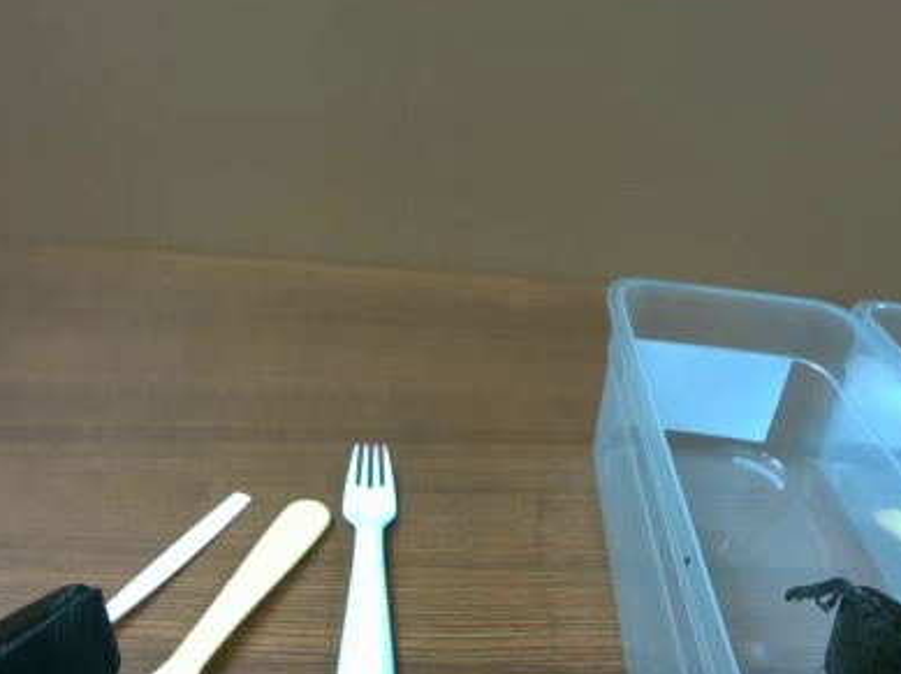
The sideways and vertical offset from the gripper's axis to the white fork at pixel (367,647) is 1.6 in to the left and 6.2 in down.
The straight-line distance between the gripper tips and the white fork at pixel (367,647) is 8.5 in.
